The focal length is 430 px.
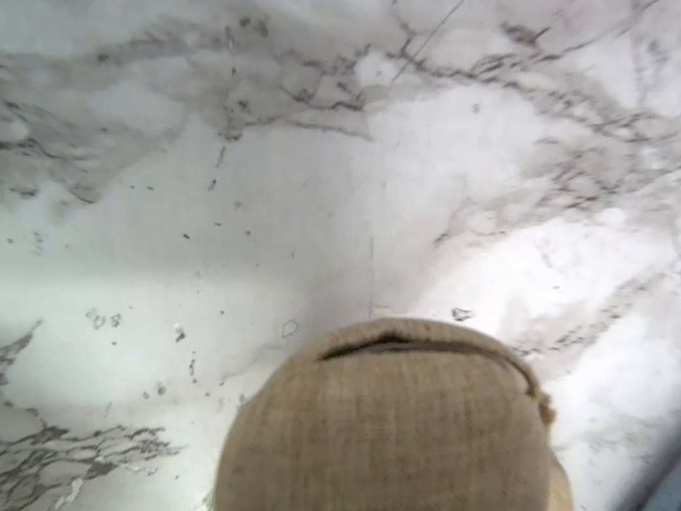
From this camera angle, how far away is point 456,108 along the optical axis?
142mm

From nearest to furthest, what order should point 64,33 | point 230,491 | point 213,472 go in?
point 230,491 < point 64,33 < point 213,472

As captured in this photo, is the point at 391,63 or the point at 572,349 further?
the point at 572,349

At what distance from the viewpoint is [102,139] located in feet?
0.422

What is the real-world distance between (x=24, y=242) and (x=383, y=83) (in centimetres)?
11.3

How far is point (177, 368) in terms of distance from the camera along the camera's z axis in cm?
14.0

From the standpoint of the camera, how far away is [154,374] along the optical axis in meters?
0.139

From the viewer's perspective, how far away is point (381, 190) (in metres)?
0.142

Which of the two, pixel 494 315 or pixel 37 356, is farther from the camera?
pixel 494 315

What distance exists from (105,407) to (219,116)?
0.301 feet

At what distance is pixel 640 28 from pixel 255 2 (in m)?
0.125

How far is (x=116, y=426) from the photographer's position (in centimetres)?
13.9

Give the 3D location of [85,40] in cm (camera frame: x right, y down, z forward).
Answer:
(-6.7, -5.3, 12.5)

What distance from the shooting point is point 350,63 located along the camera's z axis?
0.135 meters

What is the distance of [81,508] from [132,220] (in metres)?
0.091

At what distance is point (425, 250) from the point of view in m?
0.147

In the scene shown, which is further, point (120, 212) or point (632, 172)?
point (632, 172)

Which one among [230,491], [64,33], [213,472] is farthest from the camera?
[213,472]

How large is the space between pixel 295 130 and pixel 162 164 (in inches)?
1.56

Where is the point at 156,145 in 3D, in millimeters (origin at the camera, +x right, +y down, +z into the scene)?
(-52, -29, 131)

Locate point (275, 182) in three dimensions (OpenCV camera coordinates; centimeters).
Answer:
(-1.9, -2.0, 13.7)

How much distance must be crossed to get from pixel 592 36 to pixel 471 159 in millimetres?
55

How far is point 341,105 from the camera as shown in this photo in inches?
5.38
